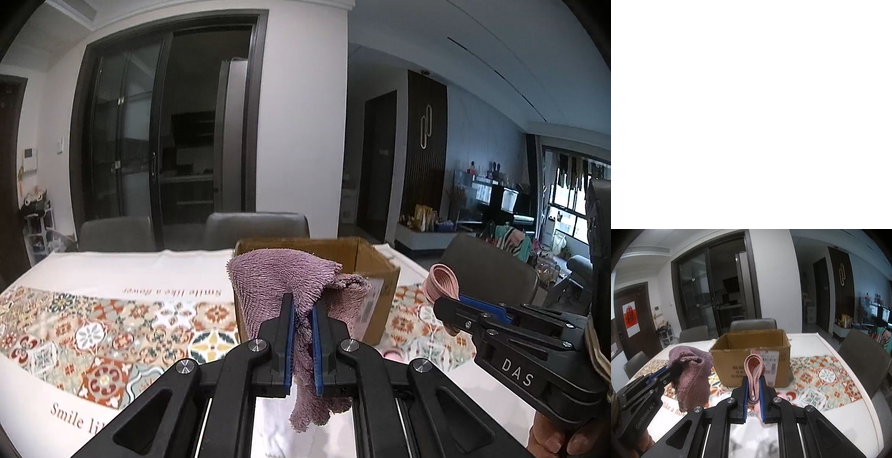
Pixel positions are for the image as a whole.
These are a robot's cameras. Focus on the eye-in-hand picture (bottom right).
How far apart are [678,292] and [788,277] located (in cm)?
192.4

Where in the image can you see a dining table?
[844,407]

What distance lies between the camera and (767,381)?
32.2 centimetres

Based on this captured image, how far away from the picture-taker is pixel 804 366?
0.410m

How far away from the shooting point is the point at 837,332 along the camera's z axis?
1.796 metres

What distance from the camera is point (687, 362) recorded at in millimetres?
135

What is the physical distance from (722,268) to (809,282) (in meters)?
2.994

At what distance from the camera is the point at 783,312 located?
1407mm

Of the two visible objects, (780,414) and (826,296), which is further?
(826,296)

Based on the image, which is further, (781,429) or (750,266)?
(750,266)

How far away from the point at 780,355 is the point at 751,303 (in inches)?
57.46

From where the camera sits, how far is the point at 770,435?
0.198m

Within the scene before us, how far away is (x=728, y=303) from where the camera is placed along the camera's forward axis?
11.485 feet

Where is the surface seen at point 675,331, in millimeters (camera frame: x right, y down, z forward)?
(-1625, -383, 1812)

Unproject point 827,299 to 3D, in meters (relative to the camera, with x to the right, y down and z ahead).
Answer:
(1.944, -1.327, 2.102)

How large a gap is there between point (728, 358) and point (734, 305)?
339.1 cm

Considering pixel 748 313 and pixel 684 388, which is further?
pixel 748 313

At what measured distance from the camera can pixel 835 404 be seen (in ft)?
0.732

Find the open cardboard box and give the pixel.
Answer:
[732,361]
